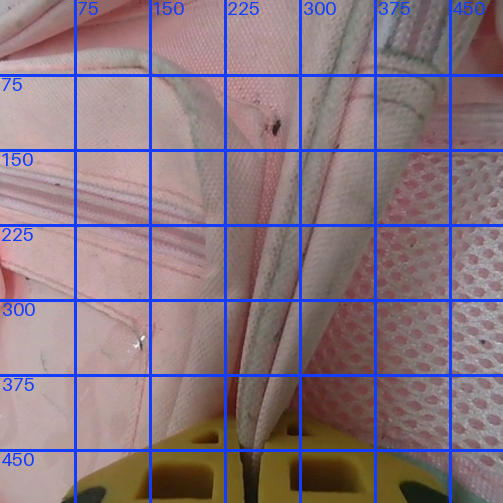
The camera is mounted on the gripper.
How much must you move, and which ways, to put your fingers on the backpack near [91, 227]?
Left 44 millimetres, up 30 millimetres and forward 44 millimetres
